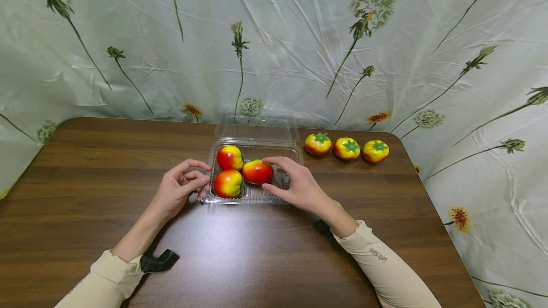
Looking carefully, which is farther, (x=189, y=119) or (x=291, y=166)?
(x=189, y=119)

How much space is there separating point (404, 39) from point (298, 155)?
36.6cm

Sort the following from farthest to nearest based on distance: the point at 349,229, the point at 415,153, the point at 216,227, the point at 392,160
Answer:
the point at 415,153, the point at 392,160, the point at 216,227, the point at 349,229

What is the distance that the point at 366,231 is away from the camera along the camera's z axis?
1.259ft

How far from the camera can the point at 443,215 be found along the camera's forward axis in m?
0.552

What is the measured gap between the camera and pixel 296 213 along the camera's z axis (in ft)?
1.570

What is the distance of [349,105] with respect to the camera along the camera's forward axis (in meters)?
0.594

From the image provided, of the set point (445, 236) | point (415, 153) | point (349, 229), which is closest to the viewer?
point (349, 229)

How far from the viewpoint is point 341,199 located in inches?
20.98

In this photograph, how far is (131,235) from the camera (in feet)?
1.172

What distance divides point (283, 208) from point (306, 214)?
57 millimetres

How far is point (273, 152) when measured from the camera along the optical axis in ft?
1.740

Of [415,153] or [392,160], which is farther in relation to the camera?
[415,153]

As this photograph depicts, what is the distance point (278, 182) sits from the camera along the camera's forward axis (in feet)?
1.749

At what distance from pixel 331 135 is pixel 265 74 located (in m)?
0.339

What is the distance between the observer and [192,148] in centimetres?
54.0

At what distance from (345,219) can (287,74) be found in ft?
1.395

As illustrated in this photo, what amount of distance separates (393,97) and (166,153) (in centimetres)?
65.7

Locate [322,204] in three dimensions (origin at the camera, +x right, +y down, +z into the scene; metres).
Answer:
(0.089, 0.108, 0.387)

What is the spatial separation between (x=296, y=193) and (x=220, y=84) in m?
0.392

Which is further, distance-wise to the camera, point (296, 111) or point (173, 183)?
point (296, 111)

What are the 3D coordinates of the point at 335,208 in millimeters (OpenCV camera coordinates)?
(113, 118, 388)

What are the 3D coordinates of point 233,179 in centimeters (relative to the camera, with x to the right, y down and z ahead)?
(-9.6, 6.1, 43.6)
